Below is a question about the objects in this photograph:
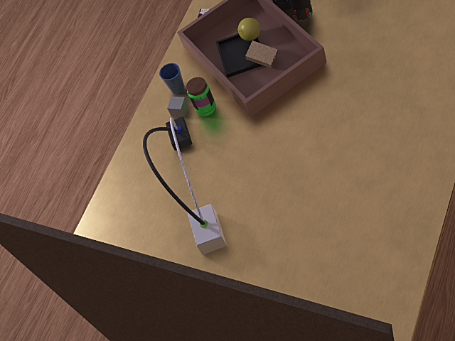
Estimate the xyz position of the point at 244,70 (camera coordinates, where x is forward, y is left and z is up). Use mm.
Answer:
(2429, -56, 320)

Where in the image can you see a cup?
[172,77]

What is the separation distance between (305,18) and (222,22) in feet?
0.934

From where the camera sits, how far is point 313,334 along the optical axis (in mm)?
1626

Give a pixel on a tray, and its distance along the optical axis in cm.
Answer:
(235, 55), 247.5 cm

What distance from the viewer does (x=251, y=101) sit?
2287mm

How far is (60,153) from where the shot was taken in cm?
324.6

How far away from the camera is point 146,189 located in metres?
2.294

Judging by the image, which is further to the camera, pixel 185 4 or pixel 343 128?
pixel 185 4

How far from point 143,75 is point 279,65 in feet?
3.585

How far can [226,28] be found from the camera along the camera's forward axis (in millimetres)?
2548

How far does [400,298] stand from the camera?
1934 millimetres

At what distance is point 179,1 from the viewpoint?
3.547 m

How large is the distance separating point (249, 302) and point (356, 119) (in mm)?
848

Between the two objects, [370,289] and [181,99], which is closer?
[370,289]

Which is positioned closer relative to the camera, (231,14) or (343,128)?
(343,128)

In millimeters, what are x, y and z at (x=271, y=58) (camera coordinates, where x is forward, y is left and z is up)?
(2386, -140, 353)

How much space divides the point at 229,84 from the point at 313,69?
0.268 meters

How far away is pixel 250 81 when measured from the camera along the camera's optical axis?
2.408 m
